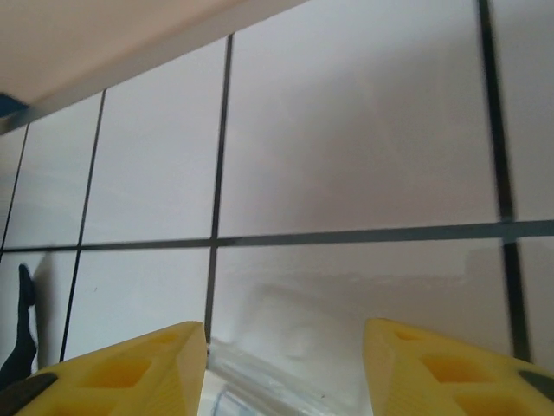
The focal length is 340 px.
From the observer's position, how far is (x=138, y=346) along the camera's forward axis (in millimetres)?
74

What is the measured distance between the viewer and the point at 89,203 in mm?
194

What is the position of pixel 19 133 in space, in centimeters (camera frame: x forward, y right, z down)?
(26.9, -20.5, -6.2)

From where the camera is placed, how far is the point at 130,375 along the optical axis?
0.230 ft

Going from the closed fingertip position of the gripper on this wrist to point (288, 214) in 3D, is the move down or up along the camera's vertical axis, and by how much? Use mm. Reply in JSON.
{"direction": "up", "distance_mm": 33}

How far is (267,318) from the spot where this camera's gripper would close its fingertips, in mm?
26

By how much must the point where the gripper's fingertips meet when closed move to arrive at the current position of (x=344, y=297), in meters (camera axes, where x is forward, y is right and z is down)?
(0.013, 0.019, -0.008)

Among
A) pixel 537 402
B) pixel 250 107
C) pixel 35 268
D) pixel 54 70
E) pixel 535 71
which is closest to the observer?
pixel 537 402

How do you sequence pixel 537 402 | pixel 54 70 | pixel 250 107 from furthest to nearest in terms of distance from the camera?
pixel 54 70
pixel 250 107
pixel 537 402

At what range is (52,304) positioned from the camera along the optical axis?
0.633 feet

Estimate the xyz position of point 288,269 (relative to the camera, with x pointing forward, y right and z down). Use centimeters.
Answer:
(11.8, 0.4, 2.0)

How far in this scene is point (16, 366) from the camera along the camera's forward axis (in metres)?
0.180

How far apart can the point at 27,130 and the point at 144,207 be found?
17.2cm

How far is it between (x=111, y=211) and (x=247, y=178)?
3.52 inches

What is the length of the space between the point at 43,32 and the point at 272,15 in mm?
167

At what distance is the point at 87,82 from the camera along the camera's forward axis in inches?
9.24

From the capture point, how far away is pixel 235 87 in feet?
0.494

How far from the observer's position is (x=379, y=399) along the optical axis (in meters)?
0.080

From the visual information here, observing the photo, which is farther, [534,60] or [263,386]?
[263,386]

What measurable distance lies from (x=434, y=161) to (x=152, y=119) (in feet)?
0.460

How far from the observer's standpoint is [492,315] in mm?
85

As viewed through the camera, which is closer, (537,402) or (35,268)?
(537,402)

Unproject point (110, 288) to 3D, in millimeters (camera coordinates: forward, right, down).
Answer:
(168, -82, 38)

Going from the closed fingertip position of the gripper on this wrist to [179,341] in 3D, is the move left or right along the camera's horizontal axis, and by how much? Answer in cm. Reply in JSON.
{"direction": "left", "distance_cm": 2.4}

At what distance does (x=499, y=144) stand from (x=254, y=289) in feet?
0.292

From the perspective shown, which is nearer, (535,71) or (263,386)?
(535,71)

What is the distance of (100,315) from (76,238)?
51mm
